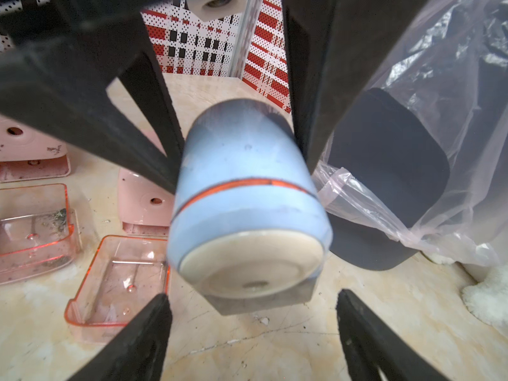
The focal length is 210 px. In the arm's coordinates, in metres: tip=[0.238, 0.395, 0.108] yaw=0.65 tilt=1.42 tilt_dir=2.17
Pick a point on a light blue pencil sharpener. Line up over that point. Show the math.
Light blue pencil sharpener: at (250, 230)
Where the gripper would land: (253, 309)
Offset right in the picture ~ -0.019 m
Offset up in the picture ~ -0.008 m, after correcting for the viewing angle (in raw pixels, the point is above the landing spot)
Picture right, in the arm's axes = (cos(yaw), sin(yaw)) = (cos(0.65), sin(0.65)) = (0.796, 0.605)
Picture up, in the arm's axes = (-sin(yaw), cos(yaw)) = (-0.605, 0.796)
Move = offset right * picture right + offset up * picture up = -0.019 * (0.796, 0.605) + (-0.008) * (-0.605, 0.796) = (-0.010, -0.018) m
Target = tip + move = (0.238, 0.395) + (-0.010, -0.018) = (0.228, 0.377) m
Length of the move = sqrt((-0.010)**2 + (-0.018)**2) = 0.021 m
Lined up before moving (within 0.02 m)? 0.021 >= 0.02, so no
